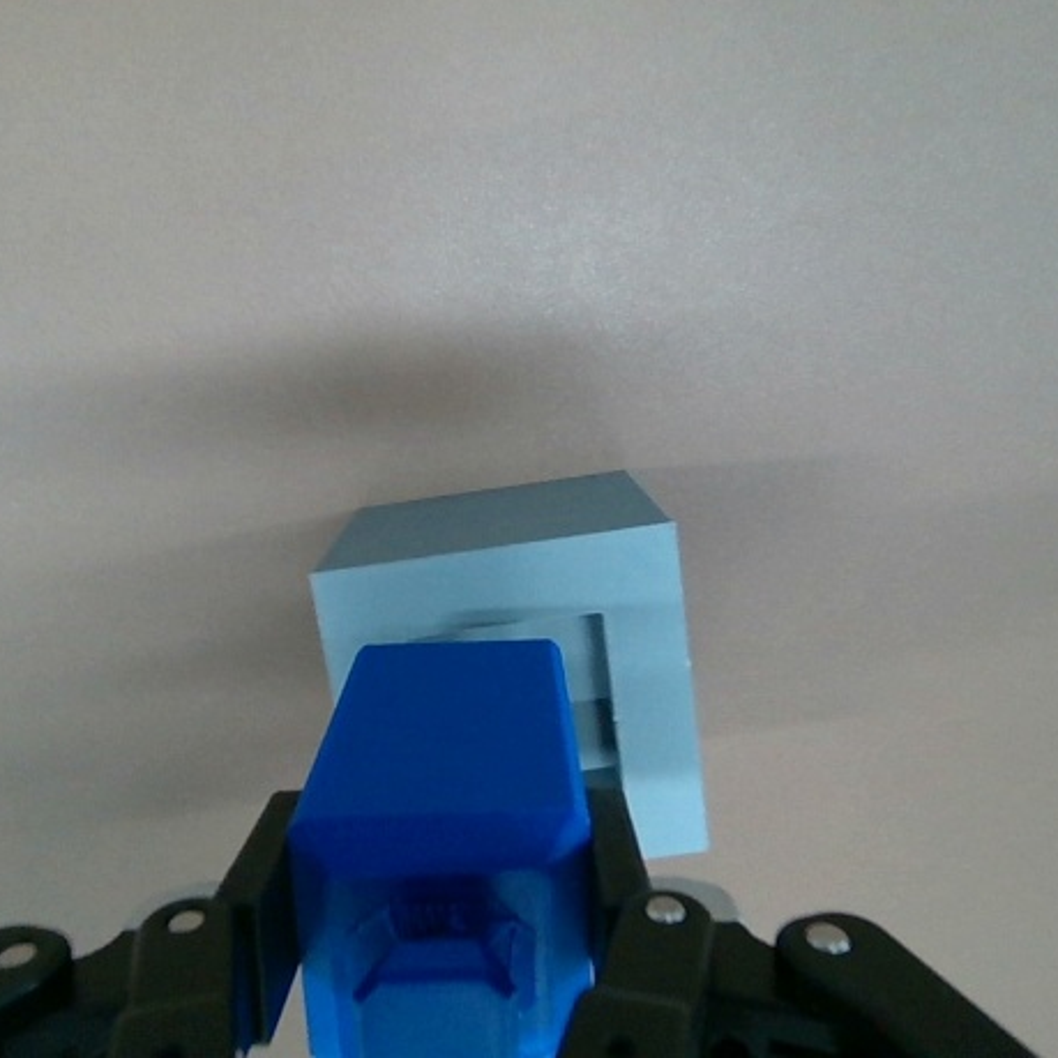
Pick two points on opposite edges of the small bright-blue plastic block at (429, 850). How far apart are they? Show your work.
Physical size ≈ 4.1 cm
Endpoints: (294, 852), (586, 848)
Apparent size = √((586 − 294)² + (852 − 848)²) = 292 px
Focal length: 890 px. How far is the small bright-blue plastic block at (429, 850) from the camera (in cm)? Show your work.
Distance from the camera = focal length × physical size ÷ apparent size = 890 × 4.1 ÷ 292 = 12.5 cm
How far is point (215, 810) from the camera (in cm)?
30.5
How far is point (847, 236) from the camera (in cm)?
27.2
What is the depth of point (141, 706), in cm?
29.8
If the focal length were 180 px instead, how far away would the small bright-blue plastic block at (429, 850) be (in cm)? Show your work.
Distance from the camera = focal length × physical size ÷ apparent size = 180 × 4.1 ÷ 292 = 2.5 cm
